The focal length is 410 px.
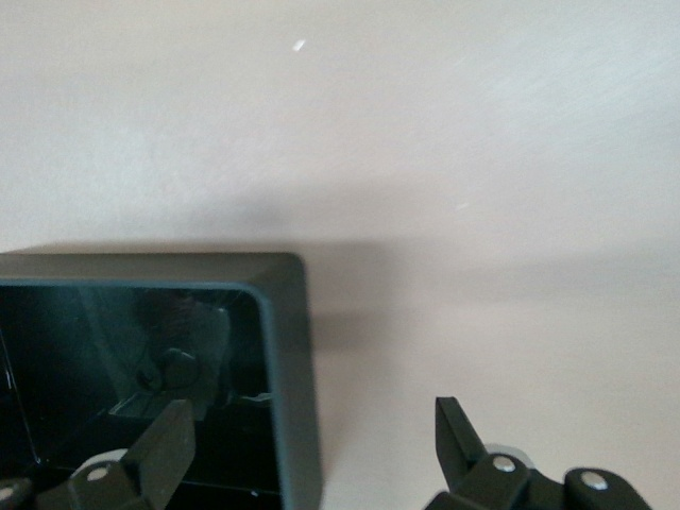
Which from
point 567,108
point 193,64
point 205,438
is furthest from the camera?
point 205,438

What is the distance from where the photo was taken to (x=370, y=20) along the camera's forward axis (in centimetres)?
25.0

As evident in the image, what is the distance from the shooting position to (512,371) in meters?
0.286

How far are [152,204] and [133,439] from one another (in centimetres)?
19.4

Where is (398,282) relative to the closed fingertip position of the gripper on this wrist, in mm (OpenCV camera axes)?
(50, -42, 122)

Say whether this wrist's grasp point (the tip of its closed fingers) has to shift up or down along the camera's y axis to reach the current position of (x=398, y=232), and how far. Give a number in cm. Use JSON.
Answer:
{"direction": "up", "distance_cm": 7.6}

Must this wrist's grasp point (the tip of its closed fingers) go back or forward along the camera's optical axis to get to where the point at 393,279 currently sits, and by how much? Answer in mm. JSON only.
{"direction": "forward", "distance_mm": 123}

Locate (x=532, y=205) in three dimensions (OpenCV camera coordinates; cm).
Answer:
(12.0, -3.2, 25.7)

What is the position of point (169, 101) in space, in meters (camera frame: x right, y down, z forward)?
(-0.122, -0.109, 0.286)

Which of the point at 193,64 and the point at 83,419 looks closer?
the point at 193,64

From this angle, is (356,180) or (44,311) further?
(44,311)

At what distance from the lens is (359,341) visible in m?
0.303

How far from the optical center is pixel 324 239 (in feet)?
0.948

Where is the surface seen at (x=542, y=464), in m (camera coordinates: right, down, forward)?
(0.145, 0.151, 0.296)

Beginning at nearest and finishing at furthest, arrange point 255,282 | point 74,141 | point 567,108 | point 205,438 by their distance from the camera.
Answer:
point 255,282
point 567,108
point 74,141
point 205,438

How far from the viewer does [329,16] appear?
0.831ft

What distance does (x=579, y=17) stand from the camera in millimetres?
229

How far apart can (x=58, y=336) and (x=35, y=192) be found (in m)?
0.118

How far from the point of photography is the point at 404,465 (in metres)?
0.321

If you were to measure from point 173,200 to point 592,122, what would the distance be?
0.926ft

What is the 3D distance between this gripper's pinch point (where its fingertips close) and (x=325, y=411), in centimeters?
17.0

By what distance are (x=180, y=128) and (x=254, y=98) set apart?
60 millimetres

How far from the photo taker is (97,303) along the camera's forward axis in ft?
1.061

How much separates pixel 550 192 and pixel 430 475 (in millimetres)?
228

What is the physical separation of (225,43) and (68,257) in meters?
0.196

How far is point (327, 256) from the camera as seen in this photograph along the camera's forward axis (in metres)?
0.292

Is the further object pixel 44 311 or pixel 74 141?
pixel 44 311
